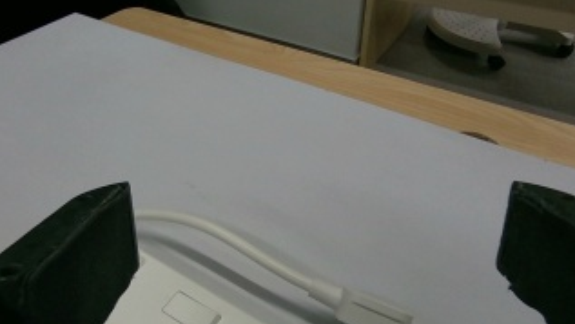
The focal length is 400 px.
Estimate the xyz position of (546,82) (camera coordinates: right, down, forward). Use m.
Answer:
(0.999, -0.307, 1.527)

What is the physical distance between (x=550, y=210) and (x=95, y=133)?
361mm

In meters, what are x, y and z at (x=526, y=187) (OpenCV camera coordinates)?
(0.053, 0.006, 0.087)

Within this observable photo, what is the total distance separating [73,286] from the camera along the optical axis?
66 millimetres

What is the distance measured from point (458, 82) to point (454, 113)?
1.26 meters

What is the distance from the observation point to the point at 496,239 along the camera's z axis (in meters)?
0.26

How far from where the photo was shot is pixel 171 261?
0.836 ft

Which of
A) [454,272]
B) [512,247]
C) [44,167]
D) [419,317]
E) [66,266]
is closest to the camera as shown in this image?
[66,266]

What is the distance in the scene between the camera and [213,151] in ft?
1.10

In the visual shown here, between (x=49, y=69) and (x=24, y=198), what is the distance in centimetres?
21.0

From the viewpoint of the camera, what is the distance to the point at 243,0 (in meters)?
1.59

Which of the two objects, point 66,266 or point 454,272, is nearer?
point 66,266

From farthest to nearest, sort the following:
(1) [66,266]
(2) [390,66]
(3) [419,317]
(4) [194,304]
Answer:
(2) [390,66] > (3) [419,317] > (4) [194,304] > (1) [66,266]

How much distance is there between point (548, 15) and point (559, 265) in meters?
1.38

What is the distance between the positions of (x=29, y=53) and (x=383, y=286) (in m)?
0.49

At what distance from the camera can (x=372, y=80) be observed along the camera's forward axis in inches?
17.75

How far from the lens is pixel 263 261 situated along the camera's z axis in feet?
0.71

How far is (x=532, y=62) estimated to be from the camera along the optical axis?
164.7cm

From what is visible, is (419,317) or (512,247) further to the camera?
(419,317)

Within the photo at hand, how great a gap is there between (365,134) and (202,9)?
156.3cm

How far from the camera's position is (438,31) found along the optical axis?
1.73 metres

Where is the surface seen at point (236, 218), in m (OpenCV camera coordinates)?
(-0.036, 0.040, 0.281)

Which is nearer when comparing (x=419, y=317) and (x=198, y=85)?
(x=419, y=317)
